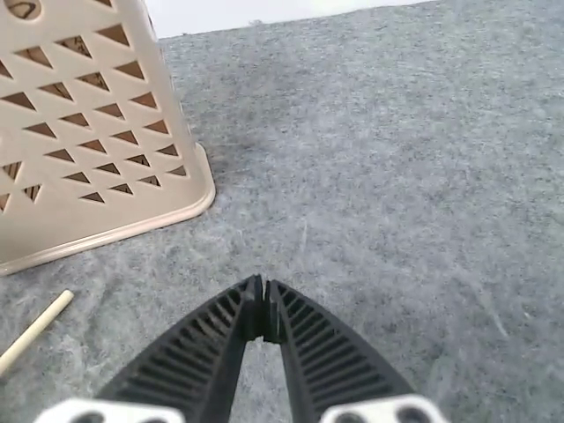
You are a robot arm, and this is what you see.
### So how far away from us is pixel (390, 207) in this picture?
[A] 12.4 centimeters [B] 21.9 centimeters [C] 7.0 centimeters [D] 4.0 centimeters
B

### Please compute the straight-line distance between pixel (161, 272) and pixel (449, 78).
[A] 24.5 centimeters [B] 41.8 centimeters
A

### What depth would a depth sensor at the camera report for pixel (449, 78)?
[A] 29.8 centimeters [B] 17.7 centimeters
A

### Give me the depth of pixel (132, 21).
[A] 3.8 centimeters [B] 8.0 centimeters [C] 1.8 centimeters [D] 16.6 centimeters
D

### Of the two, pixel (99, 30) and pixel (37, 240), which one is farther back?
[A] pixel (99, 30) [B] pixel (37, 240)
B

